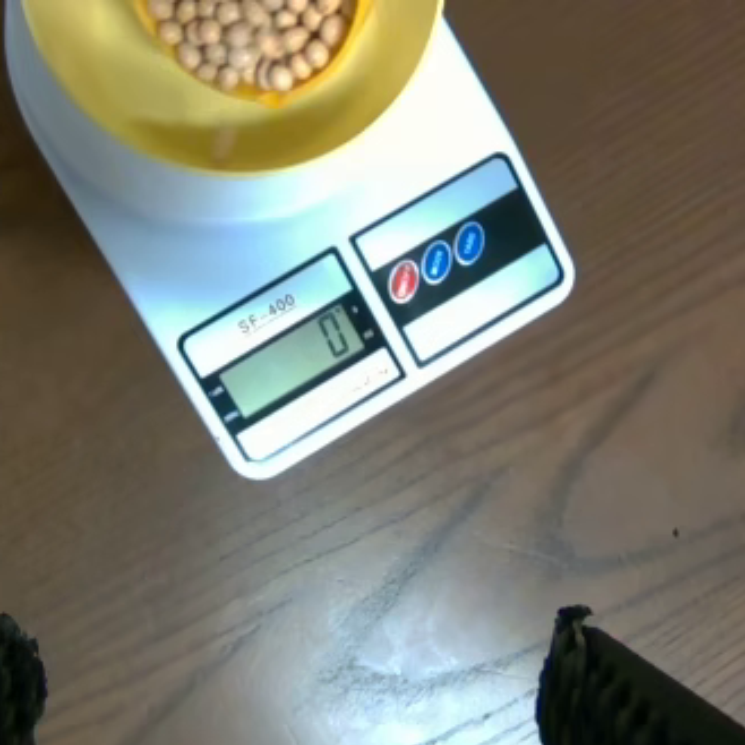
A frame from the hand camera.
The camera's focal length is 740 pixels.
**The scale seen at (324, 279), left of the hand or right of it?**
right

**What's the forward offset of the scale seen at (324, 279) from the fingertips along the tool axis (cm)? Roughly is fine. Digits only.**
19

